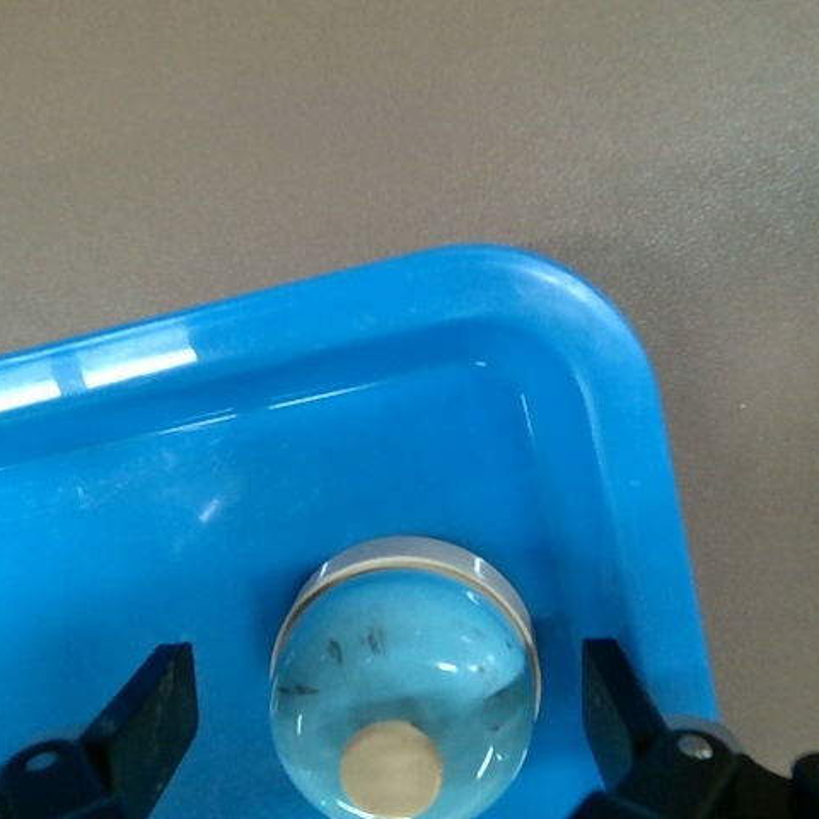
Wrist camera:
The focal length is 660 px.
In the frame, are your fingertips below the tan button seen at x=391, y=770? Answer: no
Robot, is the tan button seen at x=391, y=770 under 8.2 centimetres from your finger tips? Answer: yes
